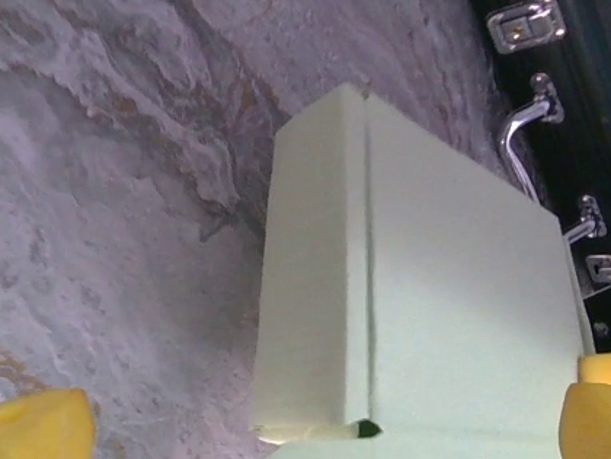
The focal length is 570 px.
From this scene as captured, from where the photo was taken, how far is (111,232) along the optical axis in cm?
17.7

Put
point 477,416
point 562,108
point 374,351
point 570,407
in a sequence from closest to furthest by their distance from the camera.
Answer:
point 570,407 → point 374,351 → point 477,416 → point 562,108

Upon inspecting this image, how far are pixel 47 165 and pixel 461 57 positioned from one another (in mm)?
248

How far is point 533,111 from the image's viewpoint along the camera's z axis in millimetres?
336

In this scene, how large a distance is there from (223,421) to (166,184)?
85mm

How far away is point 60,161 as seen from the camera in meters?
0.167

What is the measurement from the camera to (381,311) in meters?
0.156

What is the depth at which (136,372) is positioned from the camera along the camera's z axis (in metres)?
0.181

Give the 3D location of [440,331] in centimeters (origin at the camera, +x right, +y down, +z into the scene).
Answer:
(4.1, 3.1, 17.4)

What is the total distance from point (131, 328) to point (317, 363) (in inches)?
2.63

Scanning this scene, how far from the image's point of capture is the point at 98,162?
0.575ft

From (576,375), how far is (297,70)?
0.171 m

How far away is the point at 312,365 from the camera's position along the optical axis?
14.8 cm

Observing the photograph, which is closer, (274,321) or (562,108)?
(274,321)

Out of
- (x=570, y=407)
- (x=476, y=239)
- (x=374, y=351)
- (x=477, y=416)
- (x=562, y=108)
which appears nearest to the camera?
(x=570, y=407)

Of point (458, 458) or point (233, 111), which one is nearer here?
point (458, 458)

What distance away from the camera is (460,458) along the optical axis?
0.165m

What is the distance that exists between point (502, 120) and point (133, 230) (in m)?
0.263

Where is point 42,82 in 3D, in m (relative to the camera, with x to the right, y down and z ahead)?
(-0.076, -0.043, 0.164)

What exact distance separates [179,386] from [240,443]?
1.37 inches

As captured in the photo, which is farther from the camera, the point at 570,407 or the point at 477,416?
the point at 477,416

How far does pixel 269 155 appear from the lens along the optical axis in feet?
0.734

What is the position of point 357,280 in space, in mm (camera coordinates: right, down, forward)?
(14, 13, 153)
